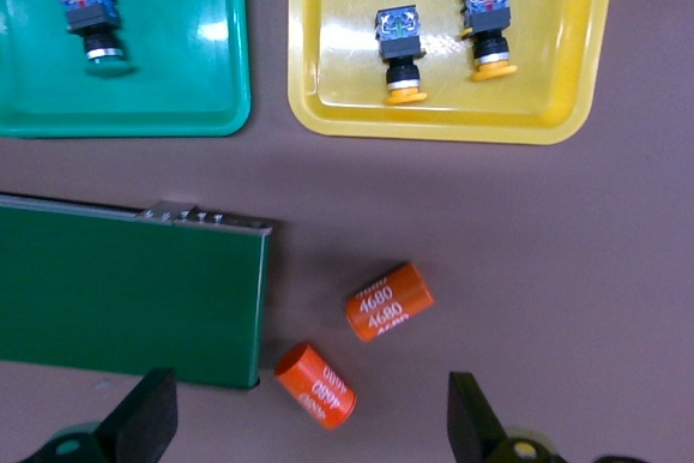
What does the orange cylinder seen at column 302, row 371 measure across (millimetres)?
Maybe 45 mm.
